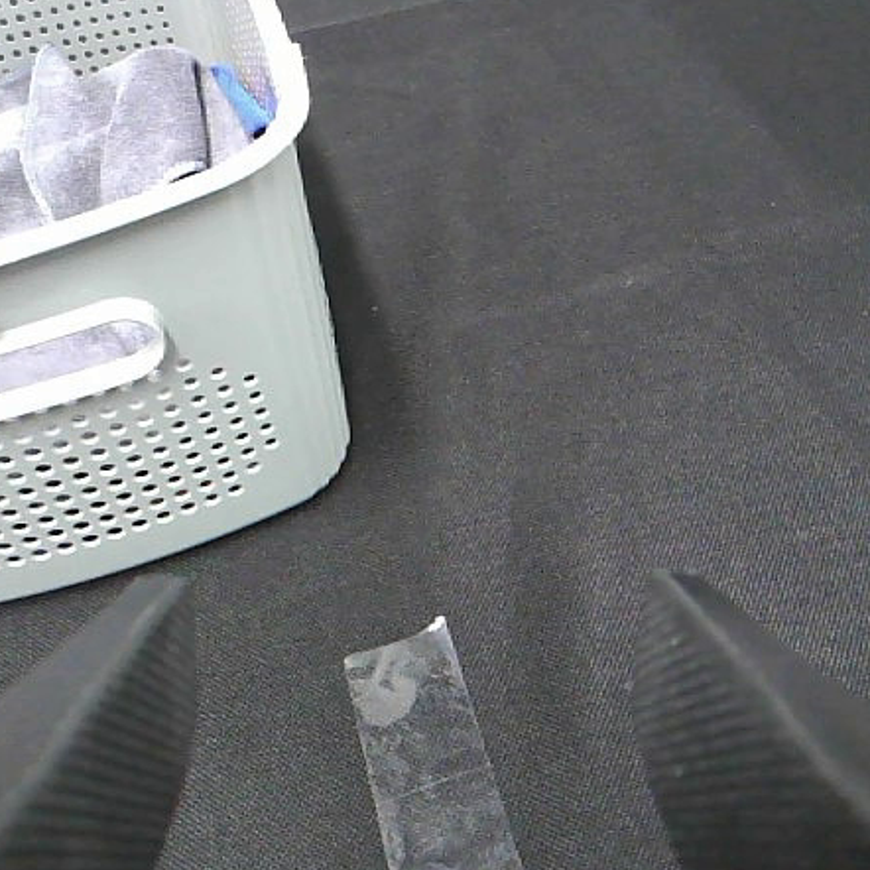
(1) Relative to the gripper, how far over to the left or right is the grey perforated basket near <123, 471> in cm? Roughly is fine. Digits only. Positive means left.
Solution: 11
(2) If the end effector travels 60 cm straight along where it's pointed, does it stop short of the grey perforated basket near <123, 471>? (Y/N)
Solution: N
